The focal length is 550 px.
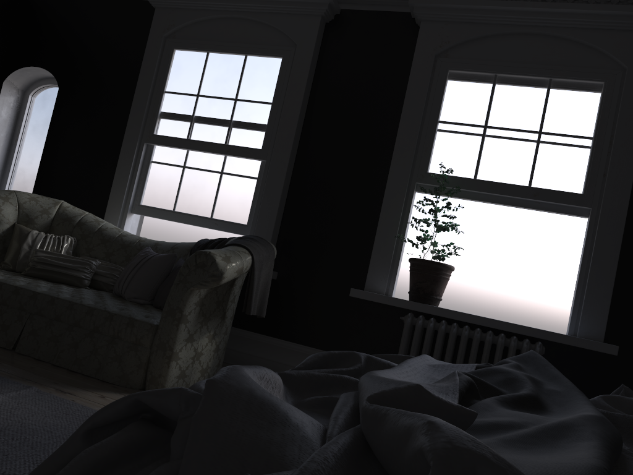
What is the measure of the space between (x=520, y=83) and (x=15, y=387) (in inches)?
165

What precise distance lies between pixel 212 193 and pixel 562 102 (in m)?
3.18

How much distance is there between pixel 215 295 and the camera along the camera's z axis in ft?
12.1

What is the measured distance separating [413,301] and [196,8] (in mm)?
3637

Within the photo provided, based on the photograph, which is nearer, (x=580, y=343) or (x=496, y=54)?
(x=580, y=343)

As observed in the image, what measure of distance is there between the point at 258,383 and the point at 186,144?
4.83m

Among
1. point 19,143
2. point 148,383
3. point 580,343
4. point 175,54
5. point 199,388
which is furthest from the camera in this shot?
point 19,143

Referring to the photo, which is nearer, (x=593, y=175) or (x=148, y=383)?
(x=148, y=383)

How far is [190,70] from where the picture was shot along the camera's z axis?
5504 mm

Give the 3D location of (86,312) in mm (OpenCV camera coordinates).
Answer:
(-1514, 423, 3614)

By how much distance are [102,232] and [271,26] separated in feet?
8.24

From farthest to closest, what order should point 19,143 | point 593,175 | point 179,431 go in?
1. point 19,143
2. point 593,175
3. point 179,431

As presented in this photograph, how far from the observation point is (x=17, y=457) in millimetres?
2065

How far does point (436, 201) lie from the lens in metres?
4.53

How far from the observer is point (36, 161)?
651 cm

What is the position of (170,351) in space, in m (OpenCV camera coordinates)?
(-0.90, 0.64, 3.38)

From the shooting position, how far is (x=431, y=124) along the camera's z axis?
4659 millimetres

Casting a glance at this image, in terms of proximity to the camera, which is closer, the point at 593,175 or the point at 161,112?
the point at 593,175

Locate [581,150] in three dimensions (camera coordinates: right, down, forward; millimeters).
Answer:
(2076, -767, 4295)

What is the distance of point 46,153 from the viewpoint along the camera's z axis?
6.04 m

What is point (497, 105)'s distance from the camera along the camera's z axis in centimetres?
454

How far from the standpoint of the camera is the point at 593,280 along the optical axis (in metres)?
4.10

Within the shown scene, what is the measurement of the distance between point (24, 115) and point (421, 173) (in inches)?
194
